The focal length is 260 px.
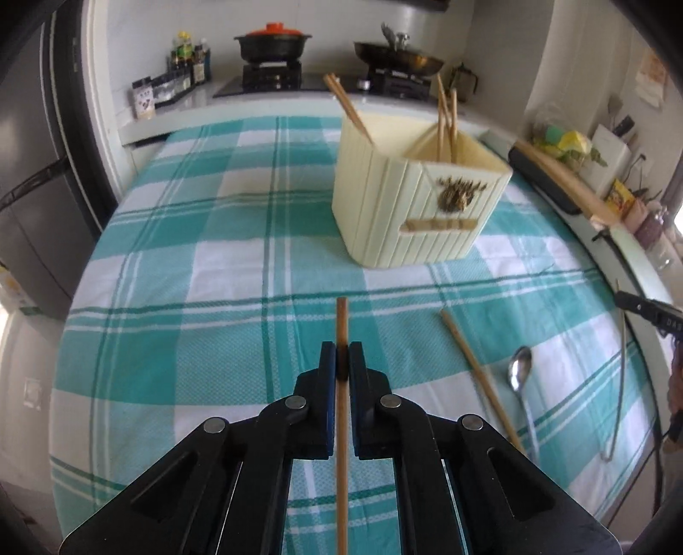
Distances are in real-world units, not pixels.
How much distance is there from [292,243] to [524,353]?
0.884ft

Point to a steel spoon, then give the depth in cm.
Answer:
(518, 375), 20.2 cm

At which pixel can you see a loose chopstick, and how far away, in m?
(478, 372), 0.209 m

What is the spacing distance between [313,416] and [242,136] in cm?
55.1

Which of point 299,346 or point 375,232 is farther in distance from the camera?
point 375,232

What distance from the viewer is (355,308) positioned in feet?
0.795

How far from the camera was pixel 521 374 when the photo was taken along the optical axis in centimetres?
20.2

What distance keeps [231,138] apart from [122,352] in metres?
0.455

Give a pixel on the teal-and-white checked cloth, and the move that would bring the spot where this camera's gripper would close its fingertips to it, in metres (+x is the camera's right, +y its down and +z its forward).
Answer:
(222, 273), offset (-0.118, -0.044, 0.117)

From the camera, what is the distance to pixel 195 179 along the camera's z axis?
35.2 centimetres

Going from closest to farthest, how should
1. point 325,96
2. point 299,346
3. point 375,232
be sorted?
point 299,346
point 375,232
point 325,96

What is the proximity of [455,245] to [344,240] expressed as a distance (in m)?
0.126

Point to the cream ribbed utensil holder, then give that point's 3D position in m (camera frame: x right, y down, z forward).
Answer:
(410,213), at (0.061, -0.060, 0.219)

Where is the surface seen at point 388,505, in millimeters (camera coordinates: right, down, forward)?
(35, 161, 138)

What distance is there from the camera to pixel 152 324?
7.96 inches

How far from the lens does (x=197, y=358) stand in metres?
0.191

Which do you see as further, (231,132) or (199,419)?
(231,132)

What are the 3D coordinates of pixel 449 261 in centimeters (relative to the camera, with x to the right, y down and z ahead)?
(13.2, -2.5, 29.7)

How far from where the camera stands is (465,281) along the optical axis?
281 millimetres

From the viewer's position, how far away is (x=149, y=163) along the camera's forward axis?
0.387 meters

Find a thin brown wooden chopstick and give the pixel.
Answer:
[341, 325]

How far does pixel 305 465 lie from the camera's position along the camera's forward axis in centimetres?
15.3
